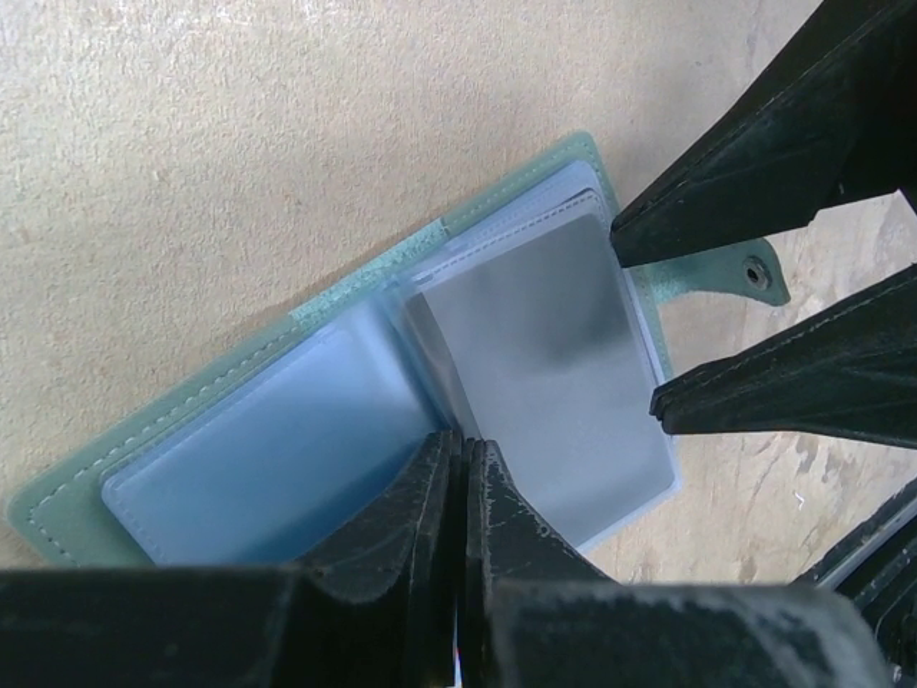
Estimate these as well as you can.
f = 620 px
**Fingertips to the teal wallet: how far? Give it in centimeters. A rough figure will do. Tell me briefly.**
That's about 8 cm.

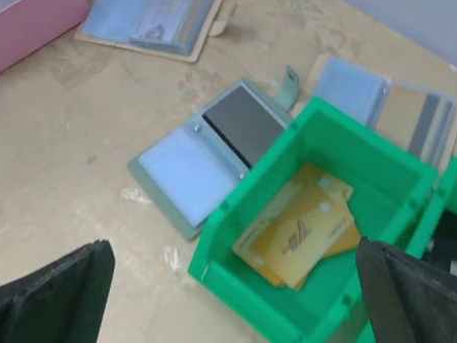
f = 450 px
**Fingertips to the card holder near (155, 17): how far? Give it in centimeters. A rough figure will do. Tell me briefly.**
That's about 43 cm.

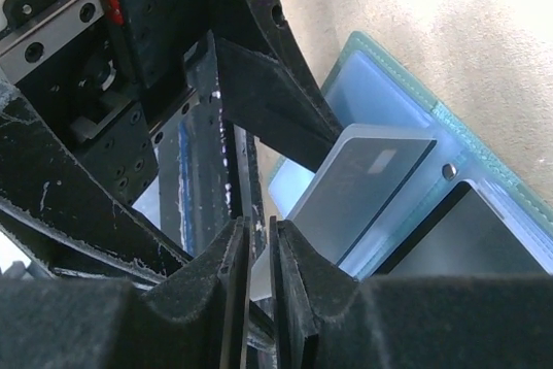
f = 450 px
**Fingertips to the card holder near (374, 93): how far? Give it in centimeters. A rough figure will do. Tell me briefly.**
That's about 9 cm.

